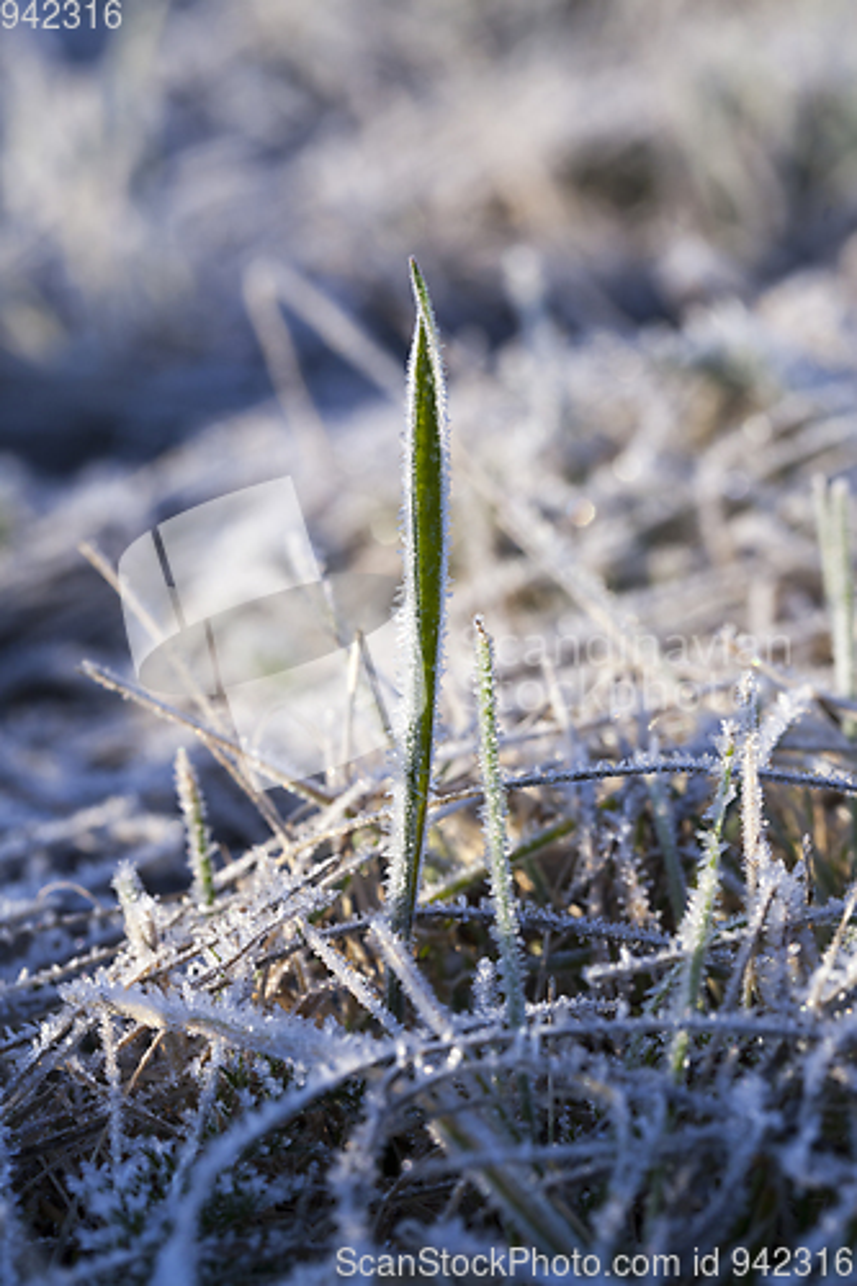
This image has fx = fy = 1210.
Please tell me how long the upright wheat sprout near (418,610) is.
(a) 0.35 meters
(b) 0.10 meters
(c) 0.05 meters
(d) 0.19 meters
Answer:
(b)
